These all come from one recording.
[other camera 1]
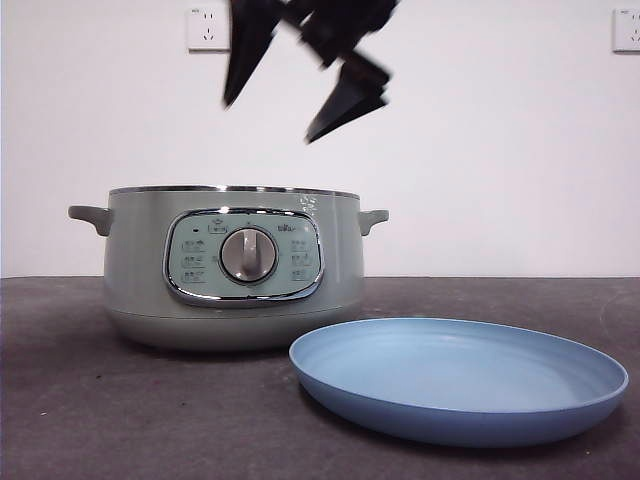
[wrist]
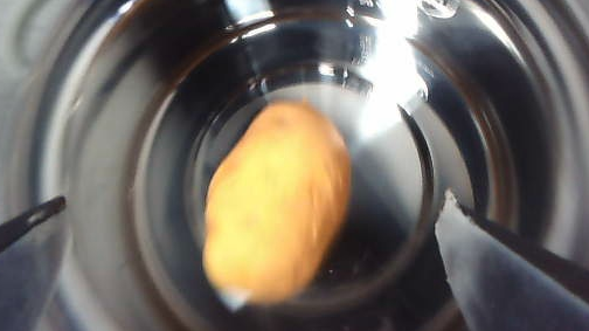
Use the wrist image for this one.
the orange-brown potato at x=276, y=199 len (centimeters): 9.3
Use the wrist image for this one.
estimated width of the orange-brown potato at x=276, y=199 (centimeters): 6.3
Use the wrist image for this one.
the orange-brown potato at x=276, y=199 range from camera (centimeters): 22.5
